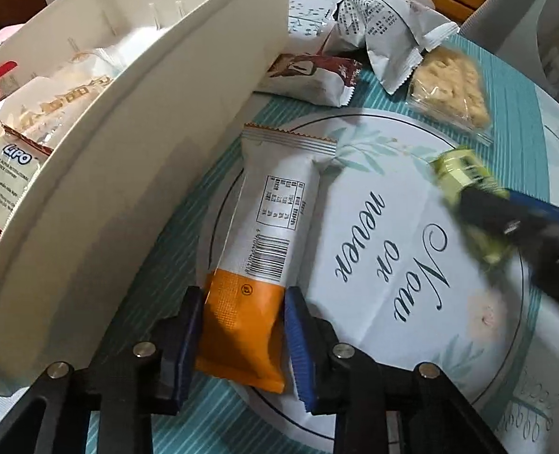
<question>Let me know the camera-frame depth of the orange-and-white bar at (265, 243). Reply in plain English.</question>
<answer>Looking through the camera, the orange-and-white bar at (265, 243) is about 12.3 cm away.</answer>
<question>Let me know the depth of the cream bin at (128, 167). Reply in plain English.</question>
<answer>Looking through the camera, the cream bin at (128, 167) is about 9.6 cm away.</answer>
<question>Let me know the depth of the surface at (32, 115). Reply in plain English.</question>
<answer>Looking through the camera, the surface at (32, 115) is about 11.3 cm away.</answer>
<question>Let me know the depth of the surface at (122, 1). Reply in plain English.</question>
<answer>Looking through the camera, the surface at (122, 1) is about 21.3 cm away.</answer>
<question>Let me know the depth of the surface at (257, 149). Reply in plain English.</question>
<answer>Looking through the camera, the surface at (257, 149) is about 14.4 cm away.</answer>
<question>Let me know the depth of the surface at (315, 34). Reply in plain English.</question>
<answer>Looking through the camera, the surface at (315, 34) is about 22.1 cm away.</answer>
